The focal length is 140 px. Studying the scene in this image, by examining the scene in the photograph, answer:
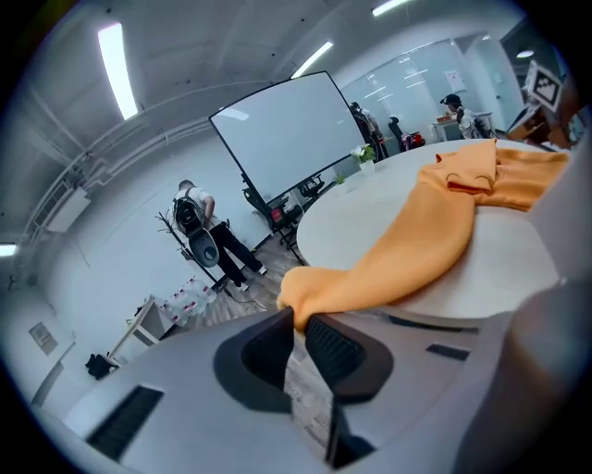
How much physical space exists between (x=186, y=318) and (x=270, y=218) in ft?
7.842

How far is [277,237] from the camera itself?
2.993 meters

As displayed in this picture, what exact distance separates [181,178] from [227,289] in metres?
2.255

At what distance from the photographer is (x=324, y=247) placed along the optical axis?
31.8cm

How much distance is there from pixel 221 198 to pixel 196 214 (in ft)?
4.322

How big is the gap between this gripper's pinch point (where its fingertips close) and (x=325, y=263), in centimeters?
16.5

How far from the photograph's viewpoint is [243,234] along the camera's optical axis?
2804 millimetres

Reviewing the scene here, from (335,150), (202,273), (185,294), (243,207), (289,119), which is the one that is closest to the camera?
(289,119)

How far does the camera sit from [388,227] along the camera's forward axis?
24.8 centimetres

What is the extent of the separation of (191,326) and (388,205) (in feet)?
9.343

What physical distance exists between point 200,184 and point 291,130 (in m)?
2.243

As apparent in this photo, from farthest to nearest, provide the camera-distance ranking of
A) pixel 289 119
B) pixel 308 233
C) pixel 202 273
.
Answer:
pixel 202 273 > pixel 289 119 > pixel 308 233

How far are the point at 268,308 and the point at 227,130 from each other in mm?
1655

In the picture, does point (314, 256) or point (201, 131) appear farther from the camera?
point (201, 131)

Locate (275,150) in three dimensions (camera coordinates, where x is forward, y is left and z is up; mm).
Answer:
(1017, 172, 726)

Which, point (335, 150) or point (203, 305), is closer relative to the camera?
point (335, 150)

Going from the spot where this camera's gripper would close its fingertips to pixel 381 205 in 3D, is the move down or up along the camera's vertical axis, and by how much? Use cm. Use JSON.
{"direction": "up", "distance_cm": 14.4}

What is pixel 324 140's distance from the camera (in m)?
1.074

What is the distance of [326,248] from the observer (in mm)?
310

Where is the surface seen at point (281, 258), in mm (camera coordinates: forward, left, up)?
(2090, 222, -292)

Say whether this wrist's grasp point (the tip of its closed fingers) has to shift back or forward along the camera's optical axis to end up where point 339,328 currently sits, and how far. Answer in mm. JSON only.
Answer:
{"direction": "back", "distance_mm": 35}

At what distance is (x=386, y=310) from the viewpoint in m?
0.146

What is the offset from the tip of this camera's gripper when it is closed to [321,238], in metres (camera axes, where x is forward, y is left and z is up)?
(0.251, -0.058, 0.056)

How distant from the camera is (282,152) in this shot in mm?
1034

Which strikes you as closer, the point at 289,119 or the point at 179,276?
the point at 289,119

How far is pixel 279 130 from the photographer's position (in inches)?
38.17

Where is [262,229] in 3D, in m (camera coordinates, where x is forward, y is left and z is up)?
(3.009, 0.749, 0.228)
